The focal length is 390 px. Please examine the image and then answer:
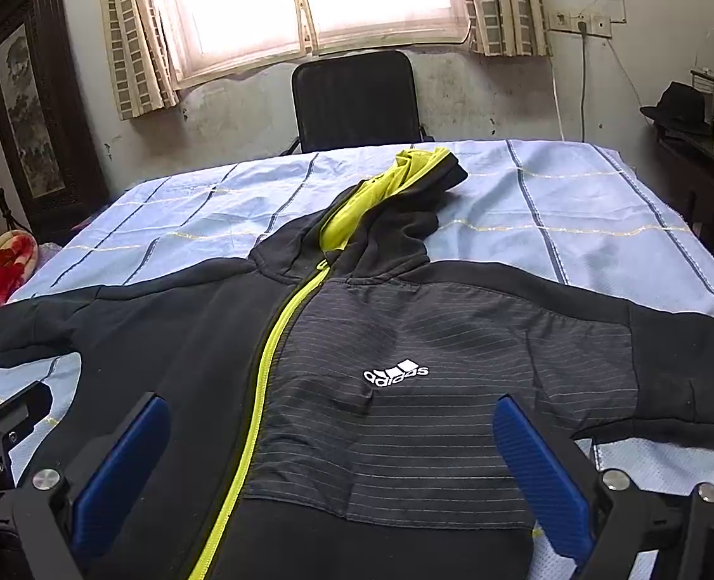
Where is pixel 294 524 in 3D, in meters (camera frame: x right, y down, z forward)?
(-0.029, 0.117, 0.168)

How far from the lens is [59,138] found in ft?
4.092

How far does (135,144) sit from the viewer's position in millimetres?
1440

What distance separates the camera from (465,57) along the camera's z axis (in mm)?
1119

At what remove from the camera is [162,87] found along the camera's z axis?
3.826 feet

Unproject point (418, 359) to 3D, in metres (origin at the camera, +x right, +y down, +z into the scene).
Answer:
(0.040, 0.045, 0.248)

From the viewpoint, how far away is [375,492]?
185mm

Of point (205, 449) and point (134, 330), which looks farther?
point (134, 330)

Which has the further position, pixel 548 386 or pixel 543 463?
pixel 548 386

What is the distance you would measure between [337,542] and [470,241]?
0.983 ft

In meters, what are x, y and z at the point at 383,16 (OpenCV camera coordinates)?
(0.106, -0.931, 1.095)

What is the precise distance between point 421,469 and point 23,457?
0.314 metres

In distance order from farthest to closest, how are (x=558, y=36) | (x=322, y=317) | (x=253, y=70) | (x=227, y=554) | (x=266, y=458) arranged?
1. (x=253, y=70)
2. (x=558, y=36)
3. (x=322, y=317)
4. (x=266, y=458)
5. (x=227, y=554)

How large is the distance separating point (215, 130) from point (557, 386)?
153.3 centimetres

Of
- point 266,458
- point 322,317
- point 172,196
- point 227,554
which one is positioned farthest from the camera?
point 172,196

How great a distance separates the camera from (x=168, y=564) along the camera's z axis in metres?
0.158

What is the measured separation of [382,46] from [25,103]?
159.5 centimetres

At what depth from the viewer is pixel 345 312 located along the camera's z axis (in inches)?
11.29

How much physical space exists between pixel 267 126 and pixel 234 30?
415mm

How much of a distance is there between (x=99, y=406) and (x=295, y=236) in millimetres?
243

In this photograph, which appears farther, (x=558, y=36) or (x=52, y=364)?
(x=558, y=36)

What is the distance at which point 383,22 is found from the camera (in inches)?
43.62

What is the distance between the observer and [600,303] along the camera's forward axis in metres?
0.267
